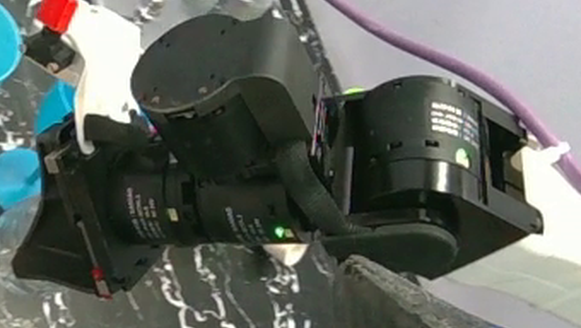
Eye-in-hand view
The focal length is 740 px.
### How much further from the camera does the spot at (557, 21) appear to be than the spot at (127, 180)?
Depth difference is 53.7 cm.

### Tell me the distance from the viewpoint to the spot at (156, 11).
It's about 84.7 cm away.

### How much distance separates the camera from the spot at (252, 152)?
It's roughly 31.9 cm from the lens.

### Camera-to-spot at (414, 29) range?
About 103.5 cm.

### What distance is there between the spot at (516, 262) and the spot at (156, 11)?
Around 59.5 cm, point to point.

### What's the distance from my viewpoint to the spot at (12, 118)?
It's about 68.0 cm away.

### 80 cm: is the spot at (516, 262) farther than that from the camera?
No.

### Distance from the spot at (557, 21) to the spot at (252, 152)?
About 68.5 cm apart.

